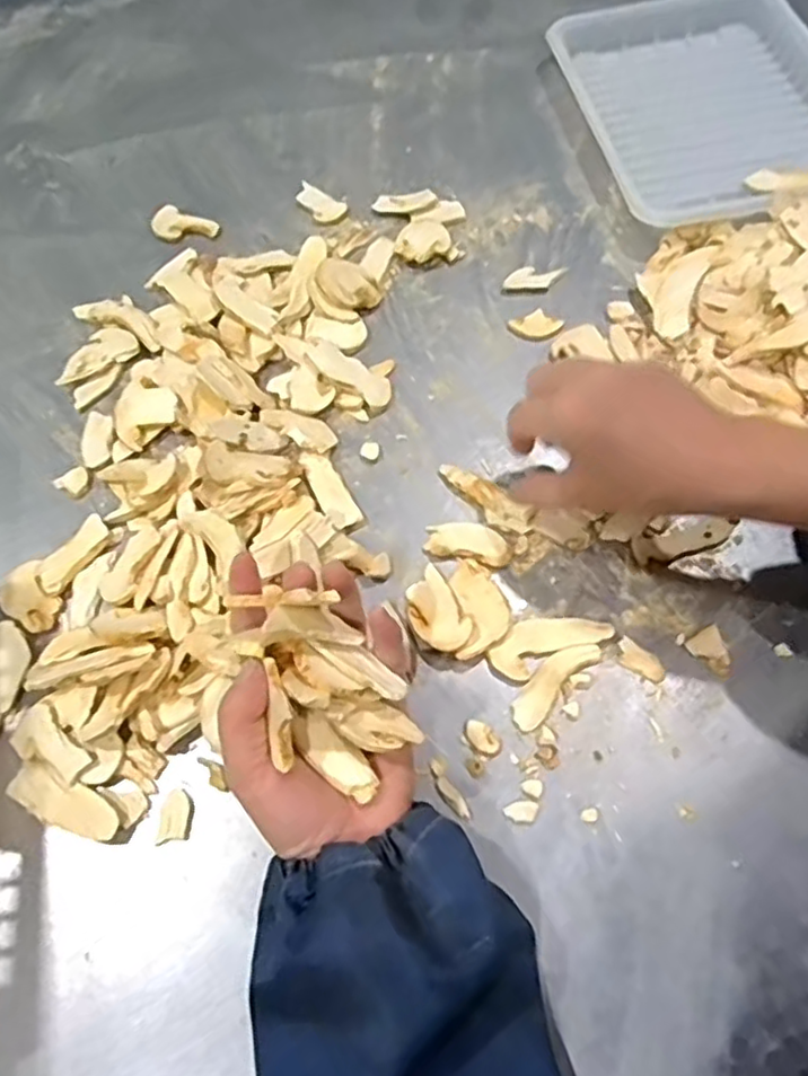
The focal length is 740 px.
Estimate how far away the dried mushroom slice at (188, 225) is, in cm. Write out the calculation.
Edge pixels: (153, 214), (216, 238)
Real size ≈ 5.2 cm
Apparent size = sqrt((216 - 153)^2 + (238 - 214)^2) = 67 px
Distance from the camera = focal length * real size / apparent size = 740 * 5.2 / 67 = 57.4 cm
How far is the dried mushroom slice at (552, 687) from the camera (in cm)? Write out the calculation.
Edge pixels: (595, 644), (519, 730)
Real size ≈ 6.2 cm
Apparent size = sqrt((595 - 519)^2 + (730 - 644)^2) = 115 px
Distance from the camera = focal length * real size / apparent size = 740 * 6.2 / 115 = 39.9 cm
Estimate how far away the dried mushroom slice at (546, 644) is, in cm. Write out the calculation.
Edge pixels: (500, 675), (606, 622)
Real size ≈ 6.5 cm
Apparent size = sqrt((606 - 500)^2 + (675 - 622)^2) = 119 px
Distance from the camera = focal length * real size / apparent size = 740 * 6.5 / 119 = 40.4 cm
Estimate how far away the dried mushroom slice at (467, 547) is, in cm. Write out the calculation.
Edge pixels: (428, 536), (510, 550)
Real size ≈ 5.0 cm
Apparent size = sqrt((510 - 428)^2 + (550 - 536)^2) = 83 px
Distance from the camera = focal length * real size / apparent size = 740 * 5.0 / 83 = 44.6 cm
